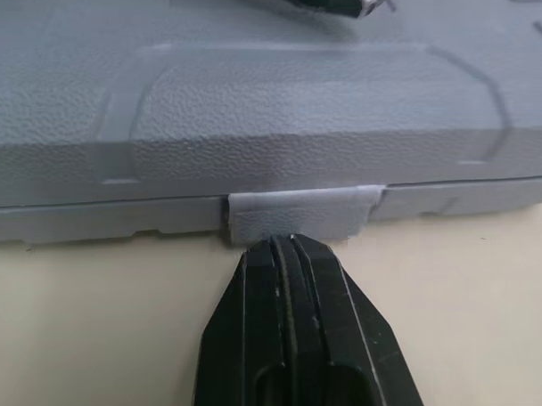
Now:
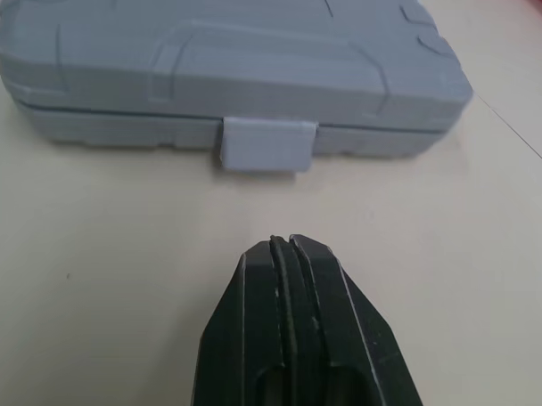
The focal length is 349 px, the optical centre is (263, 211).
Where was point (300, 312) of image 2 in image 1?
on the gripper
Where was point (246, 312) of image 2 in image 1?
on the gripper
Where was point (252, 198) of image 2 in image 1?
hidden
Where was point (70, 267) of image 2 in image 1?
out of view
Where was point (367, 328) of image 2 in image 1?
on the gripper
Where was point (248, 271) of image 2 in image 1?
on the gripper
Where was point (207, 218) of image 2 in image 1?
hidden
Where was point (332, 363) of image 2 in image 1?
on the gripper
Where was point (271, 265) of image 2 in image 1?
on the gripper
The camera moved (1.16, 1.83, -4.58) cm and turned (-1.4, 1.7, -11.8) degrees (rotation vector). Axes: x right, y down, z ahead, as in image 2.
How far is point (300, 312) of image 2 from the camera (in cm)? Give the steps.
Match in image 1: it moves with the camera, so can't triangulate
Estimated depth ≈ 6.2 cm
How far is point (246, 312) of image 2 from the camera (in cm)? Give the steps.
Match in image 1: it moves with the camera, so can't triangulate
Estimated depth ≈ 6.2 cm
